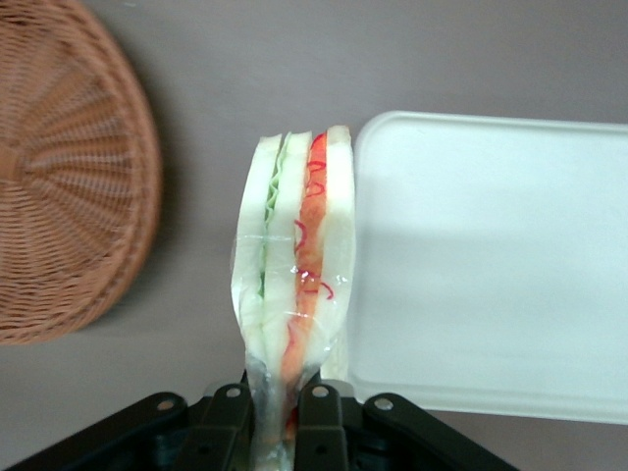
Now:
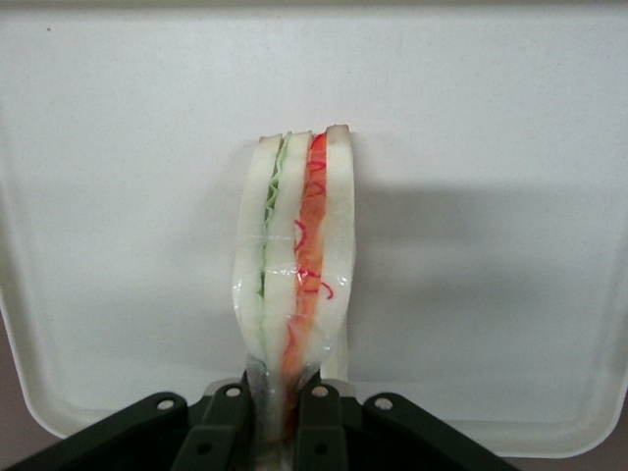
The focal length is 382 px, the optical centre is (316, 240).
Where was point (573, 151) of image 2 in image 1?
out of view
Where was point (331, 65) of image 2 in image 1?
[595, 168]
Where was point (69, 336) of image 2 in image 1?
[375, 330]
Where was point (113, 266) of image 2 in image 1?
[422, 283]
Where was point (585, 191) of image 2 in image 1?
out of view
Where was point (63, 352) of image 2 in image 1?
[367, 342]
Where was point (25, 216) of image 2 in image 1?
[371, 246]
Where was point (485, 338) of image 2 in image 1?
out of view
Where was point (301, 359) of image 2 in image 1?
moved
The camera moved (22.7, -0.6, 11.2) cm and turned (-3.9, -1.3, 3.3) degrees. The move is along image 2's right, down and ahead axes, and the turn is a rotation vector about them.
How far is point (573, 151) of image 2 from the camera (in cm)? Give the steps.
In image 1: out of view, so can't triangulate
Estimated depth ≈ 19.8 cm
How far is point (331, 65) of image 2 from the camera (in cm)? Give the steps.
In image 1: (595, 168)
Lens distortion: small
With the camera's turn undone = (595, 168) rotated by (3.9, 1.3, -3.3) degrees = (608, 122)
Disparity in x = 608 − 331 = 277 px
Pixels from centre = 608 − 316 = 292 px
Depth = (focal length × move right − pixels from centre × move ahead) / disparity = (382 × 22.7 − 292 × 11.2) / 277 = (8671.4 − 3270.4) / 277 = 5401 / 277 = 19.5 cm
